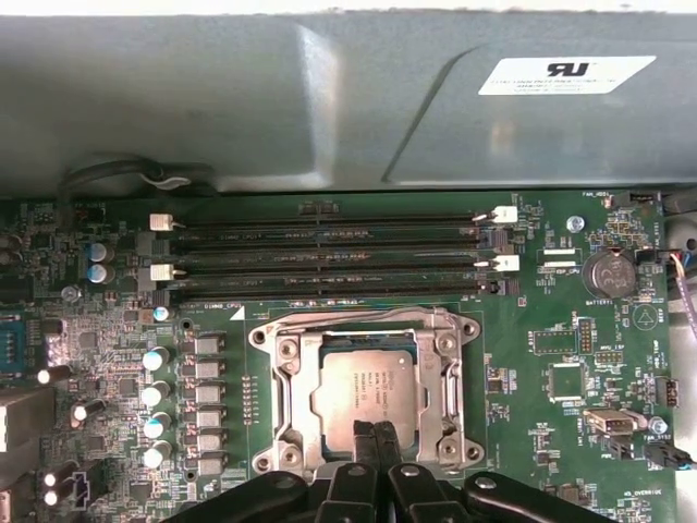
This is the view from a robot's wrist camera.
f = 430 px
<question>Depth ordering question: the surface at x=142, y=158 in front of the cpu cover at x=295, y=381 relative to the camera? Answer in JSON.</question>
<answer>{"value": true}</answer>
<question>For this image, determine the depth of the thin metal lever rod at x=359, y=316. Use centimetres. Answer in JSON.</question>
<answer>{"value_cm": 19}</answer>
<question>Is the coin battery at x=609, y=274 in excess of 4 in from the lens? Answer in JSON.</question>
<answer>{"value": true}</answer>
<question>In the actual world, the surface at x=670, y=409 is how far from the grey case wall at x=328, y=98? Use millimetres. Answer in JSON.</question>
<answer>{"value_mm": 211}</answer>
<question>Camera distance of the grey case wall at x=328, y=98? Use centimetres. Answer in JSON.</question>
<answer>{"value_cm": 10}</answer>
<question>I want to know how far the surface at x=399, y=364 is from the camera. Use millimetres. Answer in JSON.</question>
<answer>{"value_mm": 185}</answer>
